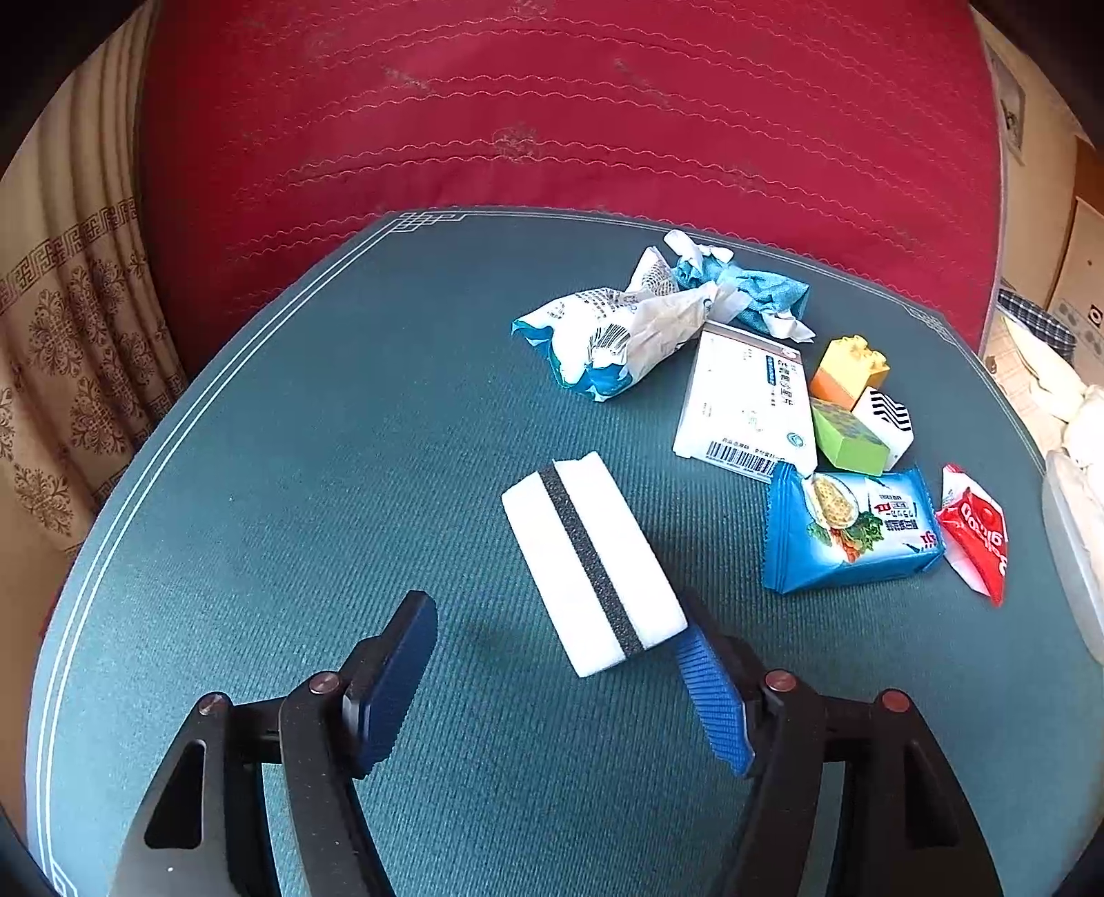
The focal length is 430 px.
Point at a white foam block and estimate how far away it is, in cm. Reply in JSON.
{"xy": [646, 602], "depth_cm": 9.7}
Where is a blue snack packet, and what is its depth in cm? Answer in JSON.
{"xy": [833, 528], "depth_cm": 13.6}
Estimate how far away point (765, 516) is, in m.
0.164
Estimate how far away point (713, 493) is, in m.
0.171
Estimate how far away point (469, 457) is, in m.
0.179
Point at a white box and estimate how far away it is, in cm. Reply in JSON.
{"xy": [745, 419], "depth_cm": 17.1}
